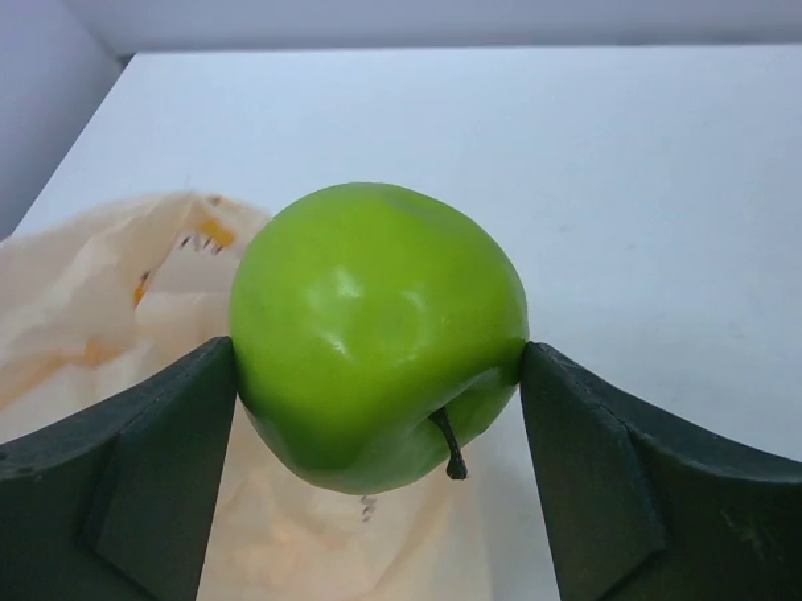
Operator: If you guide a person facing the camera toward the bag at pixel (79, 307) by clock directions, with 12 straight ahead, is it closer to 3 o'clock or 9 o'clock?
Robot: 3 o'clock
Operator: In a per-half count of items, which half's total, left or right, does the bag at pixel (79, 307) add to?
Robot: left
